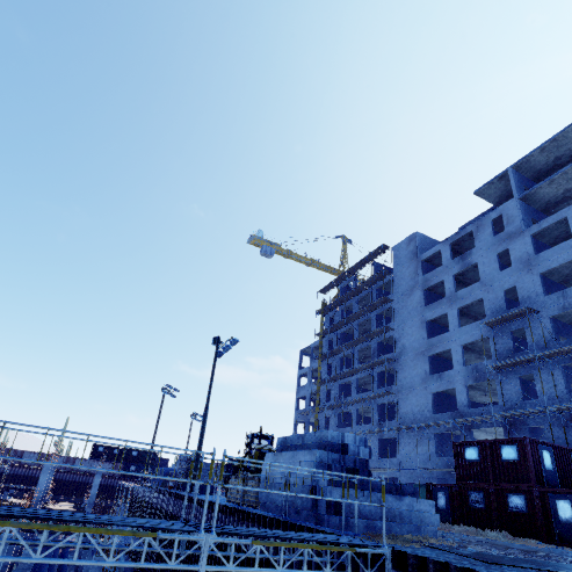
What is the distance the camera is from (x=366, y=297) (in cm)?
5329

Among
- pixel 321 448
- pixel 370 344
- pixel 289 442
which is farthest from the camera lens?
pixel 370 344

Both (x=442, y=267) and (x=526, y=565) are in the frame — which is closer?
(x=526, y=565)

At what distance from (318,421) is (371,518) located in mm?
45079

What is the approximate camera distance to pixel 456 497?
914 inches

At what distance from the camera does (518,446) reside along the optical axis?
21331 mm

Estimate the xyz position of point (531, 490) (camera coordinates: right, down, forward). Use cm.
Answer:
(1311, 1107, 1985)

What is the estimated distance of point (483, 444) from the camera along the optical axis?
23.1 metres

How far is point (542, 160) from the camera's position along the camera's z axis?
38431 mm

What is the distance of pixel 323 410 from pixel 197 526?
48695 mm

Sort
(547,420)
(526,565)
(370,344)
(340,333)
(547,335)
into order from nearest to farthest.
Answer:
(526,565), (547,420), (547,335), (370,344), (340,333)

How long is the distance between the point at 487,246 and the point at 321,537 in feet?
122

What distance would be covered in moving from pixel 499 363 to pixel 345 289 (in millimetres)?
31812

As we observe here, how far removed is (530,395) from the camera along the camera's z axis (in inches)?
1292

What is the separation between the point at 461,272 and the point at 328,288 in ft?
81.5

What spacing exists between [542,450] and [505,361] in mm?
12147

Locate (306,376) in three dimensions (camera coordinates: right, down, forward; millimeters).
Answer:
(3516, 16420, 64862)

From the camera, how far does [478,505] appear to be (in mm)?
21934

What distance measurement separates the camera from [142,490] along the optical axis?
3481 centimetres

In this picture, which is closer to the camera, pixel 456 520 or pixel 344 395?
pixel 456 520

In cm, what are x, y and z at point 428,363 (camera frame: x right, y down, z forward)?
(1486, 845, 3949)

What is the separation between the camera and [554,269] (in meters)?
32.8

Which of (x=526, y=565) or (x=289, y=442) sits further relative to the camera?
(x=289, y=442)
